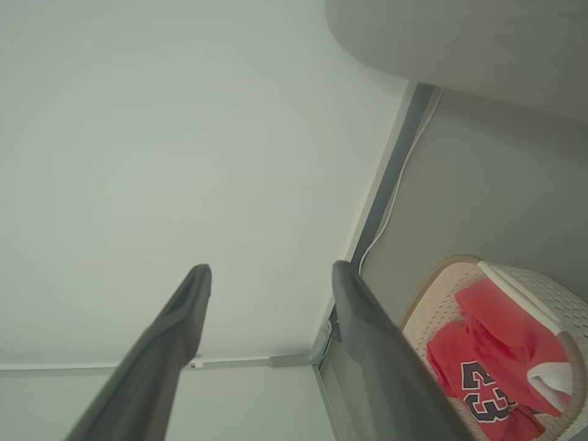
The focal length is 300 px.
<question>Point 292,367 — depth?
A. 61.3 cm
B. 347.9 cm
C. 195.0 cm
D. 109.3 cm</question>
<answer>D</answer>
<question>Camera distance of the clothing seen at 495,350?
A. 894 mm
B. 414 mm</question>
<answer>B</answer>
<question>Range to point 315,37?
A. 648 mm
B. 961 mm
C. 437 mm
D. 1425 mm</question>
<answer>A</answer>
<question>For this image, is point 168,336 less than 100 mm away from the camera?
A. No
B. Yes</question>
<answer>B</answer>
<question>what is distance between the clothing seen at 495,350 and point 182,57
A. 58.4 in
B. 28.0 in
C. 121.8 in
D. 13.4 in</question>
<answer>B</answer>
